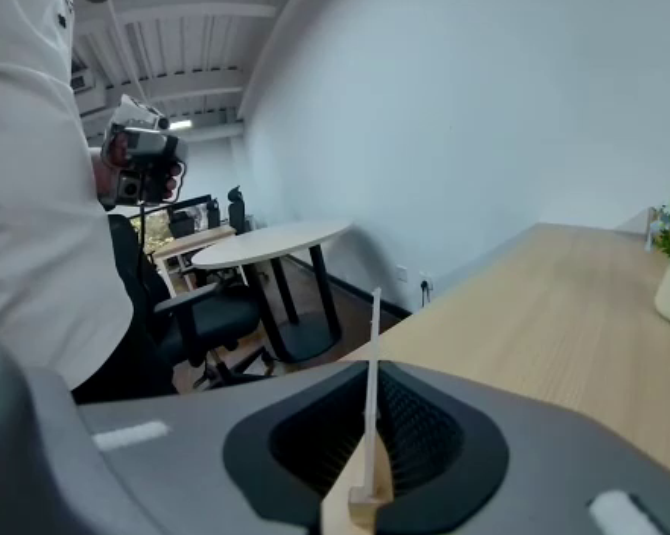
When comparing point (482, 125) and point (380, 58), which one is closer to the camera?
point (482, 125)

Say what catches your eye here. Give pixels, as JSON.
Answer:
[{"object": "thin pale upright card", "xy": [368, 481]}]

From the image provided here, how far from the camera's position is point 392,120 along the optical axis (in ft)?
3.349

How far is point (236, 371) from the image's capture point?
1.229m

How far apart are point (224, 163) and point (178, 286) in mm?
2852

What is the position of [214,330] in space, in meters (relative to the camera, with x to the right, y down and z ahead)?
(-0.482, 0.253, 0.881)

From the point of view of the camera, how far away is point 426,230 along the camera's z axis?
1.099m

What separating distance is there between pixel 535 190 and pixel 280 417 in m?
0.922

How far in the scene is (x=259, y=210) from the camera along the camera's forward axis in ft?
15.024

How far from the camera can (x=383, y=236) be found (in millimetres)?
1427

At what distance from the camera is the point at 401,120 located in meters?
0.974

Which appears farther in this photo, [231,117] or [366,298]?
[231,117]

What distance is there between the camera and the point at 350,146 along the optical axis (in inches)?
54.89

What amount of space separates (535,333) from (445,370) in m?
0.134

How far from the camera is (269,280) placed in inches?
120.05

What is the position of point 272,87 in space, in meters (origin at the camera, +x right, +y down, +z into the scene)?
(-0.785, -2.025, 2.190)

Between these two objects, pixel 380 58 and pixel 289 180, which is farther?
pixel 289 180

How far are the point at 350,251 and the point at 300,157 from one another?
1.085m
